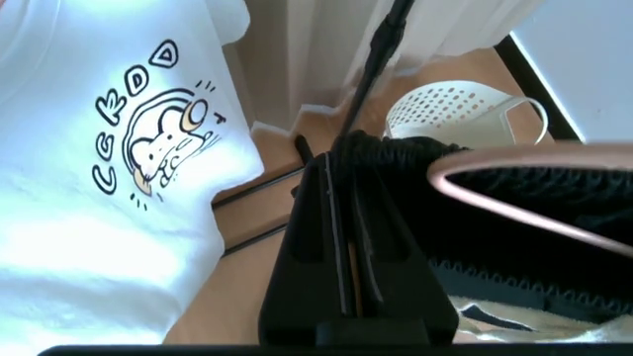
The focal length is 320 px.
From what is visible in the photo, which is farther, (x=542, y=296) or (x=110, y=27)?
(x=110, y=27)

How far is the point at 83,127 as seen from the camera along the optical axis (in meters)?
0.27

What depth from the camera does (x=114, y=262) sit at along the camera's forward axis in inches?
13.41

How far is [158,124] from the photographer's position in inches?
15.18

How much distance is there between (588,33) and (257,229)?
1.31 metres

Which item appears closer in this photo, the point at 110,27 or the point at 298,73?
the point at 110,27

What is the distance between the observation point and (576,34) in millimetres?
1129

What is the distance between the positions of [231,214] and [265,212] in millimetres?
116

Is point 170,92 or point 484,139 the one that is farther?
point 484,139

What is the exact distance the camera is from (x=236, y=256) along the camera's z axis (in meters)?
1.10

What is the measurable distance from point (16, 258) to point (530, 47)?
164.2 cm

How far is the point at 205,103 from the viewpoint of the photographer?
0.43 m

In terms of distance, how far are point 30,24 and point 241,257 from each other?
98.1 cm

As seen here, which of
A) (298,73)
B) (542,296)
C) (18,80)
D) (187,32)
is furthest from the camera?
(298,73)

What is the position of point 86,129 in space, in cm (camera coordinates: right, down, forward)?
(-19.8, -4.3, 27.7)

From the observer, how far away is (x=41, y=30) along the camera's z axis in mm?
203

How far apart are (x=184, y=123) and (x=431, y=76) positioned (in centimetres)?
123.2

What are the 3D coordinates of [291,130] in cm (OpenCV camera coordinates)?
(-8.9, -18.2, 120.3)

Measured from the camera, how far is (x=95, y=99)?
275 millimetres

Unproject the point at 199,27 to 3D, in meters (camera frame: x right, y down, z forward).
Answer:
(-0.135, -0.177, 0.373)

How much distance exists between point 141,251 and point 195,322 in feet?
2.51

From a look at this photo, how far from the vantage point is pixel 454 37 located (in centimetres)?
118.5

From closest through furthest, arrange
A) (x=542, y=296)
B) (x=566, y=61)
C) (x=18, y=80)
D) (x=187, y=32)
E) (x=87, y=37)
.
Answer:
(x=542, y=296) → (x=18, y=80) → (x=87, y=37) → (x=187, y=32) → (x=566, y=61)
